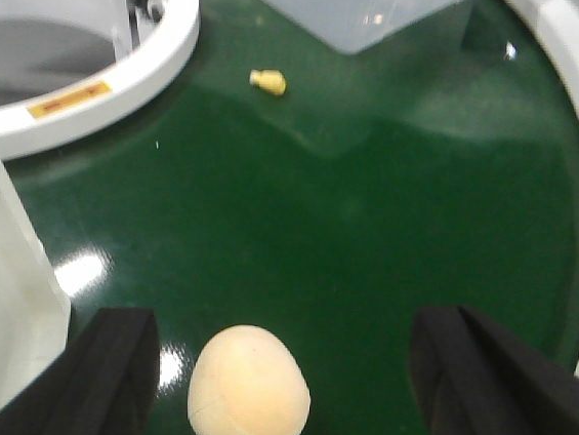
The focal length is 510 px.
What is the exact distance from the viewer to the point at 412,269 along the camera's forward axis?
1.617 feet

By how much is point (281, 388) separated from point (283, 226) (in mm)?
202

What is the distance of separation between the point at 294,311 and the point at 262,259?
0.186 feet

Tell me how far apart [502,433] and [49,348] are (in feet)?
1.13

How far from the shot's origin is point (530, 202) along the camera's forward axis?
0.57 m

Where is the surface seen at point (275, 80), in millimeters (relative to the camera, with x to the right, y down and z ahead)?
(-18, -168, 623)

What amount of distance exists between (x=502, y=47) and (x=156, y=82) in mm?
502

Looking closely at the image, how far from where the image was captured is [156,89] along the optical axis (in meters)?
0.58

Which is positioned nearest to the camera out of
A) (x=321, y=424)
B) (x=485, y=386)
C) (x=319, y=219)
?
(x=485, y=386)

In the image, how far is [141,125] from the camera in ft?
1.85

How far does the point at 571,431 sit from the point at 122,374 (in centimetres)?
7.2

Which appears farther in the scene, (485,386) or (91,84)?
(91,84)

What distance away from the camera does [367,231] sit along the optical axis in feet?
1.68

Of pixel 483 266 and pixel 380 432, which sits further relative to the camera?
pixel 483 266

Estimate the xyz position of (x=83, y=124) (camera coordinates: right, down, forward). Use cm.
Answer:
(-21.5, -9.7, 53.0)

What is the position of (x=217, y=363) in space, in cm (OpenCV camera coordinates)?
(-4.3, 8.8, 31.0)

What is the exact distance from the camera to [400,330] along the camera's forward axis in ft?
1.47

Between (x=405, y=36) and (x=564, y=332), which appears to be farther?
(x=405, y=36)

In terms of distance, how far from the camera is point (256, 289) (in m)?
0.44

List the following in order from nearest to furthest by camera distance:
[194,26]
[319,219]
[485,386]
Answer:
1. [485,386]
2. [319,219]
3. [194,26]

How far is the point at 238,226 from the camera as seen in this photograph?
1.580 feet

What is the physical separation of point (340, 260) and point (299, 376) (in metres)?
0.17

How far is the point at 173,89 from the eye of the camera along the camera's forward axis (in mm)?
608
